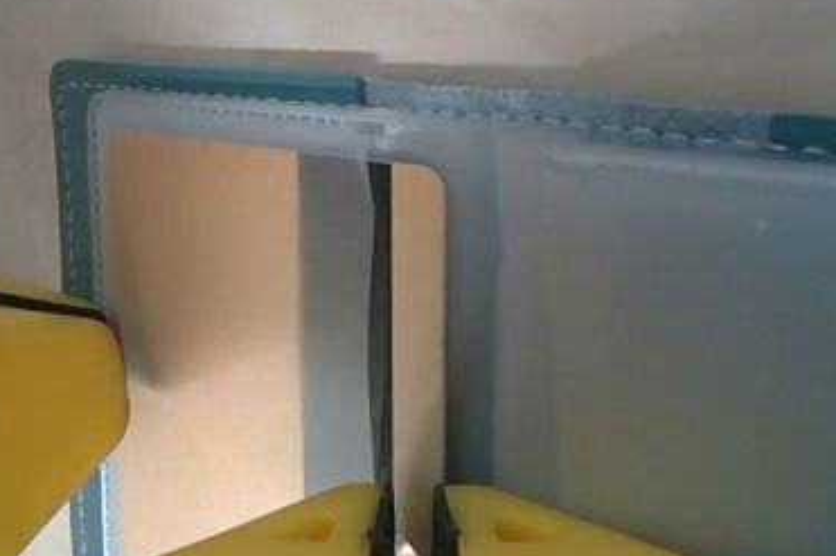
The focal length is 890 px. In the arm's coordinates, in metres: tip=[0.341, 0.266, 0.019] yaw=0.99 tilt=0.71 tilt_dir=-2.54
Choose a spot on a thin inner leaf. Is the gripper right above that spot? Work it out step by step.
Thin inner leaf: pixel (336, 318)
Going straight down, the gripper lands at: (421, 524)
Error right in the image ≈ -0.012 m
Error up in the image ≈ 0.020 m
Image right, in the arm's axes = (cos(yaw), sin(yaw)) = (cos(0.99), sin(0.99)) = (0.549, 0.836)
Image up, in the arm's axes = (-sin(yaw), cos(yaw)) = (-0.836, 0.549)
Move = error right × image right + error up × image up = -0.012 × (0.549, 0.836) + 0.020 × (-0.836, 0.549) = (-0.023, 0.001) m
New position = tip + move = (0.341, 0.266) + (-0.023, 0.001) = (0.318, 0.267) m
Length of the move = √((-0.023)² + 0.001²) = 0.023 m
Lined up (within 0.02 m)? 0.023 ≥ 0.02, so no
